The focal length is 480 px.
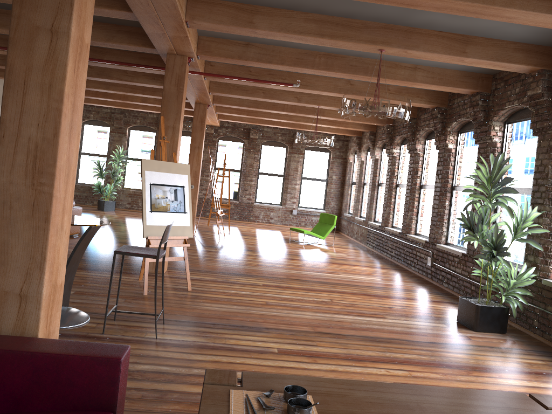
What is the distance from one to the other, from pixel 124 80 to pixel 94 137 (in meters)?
6.97

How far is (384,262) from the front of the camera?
33.8 feet

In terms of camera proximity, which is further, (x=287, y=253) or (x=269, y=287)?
(x=287, y=253)

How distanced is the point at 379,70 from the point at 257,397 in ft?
14.2

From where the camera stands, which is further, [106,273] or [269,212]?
[269,212]

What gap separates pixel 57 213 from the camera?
94.4 inches

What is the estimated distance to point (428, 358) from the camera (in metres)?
4.38

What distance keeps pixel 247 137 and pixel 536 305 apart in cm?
1152

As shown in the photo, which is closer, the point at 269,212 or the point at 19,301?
the point at 19,301

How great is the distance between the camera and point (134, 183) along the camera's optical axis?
52.1 ft

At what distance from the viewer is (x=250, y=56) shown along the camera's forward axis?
677 cm

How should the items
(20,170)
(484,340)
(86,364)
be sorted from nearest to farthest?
(86,364) < (20,170) < (484,340)

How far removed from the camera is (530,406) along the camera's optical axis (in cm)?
221

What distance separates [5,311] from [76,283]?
3563 mm

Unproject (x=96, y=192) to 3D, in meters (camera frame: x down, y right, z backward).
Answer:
(0.24, -5.63, -14.96)

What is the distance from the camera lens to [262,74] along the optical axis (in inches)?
325

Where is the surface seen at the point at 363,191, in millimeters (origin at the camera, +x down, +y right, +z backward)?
(184, 2605, -14286)

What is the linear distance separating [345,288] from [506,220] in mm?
2461

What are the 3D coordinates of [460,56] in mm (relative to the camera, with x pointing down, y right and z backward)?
(-1477, 2129, -5507)

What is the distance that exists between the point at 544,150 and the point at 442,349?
2773 mm

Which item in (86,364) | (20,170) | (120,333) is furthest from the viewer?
(120,333)

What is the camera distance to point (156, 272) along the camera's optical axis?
162 inches

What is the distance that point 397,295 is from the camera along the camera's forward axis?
7.04m
